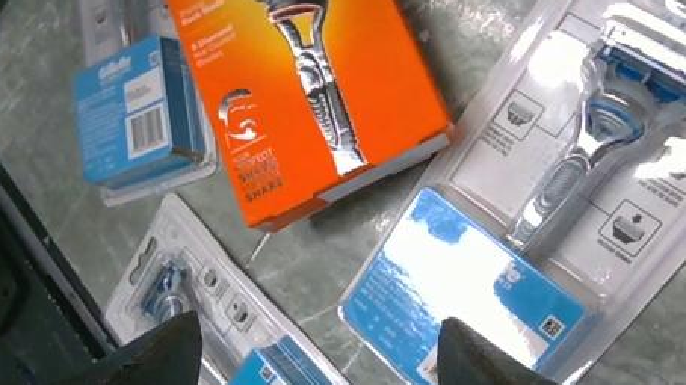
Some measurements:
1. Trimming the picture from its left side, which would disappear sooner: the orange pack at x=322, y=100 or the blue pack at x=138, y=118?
the blue pack
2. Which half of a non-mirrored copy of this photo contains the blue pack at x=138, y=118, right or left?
left
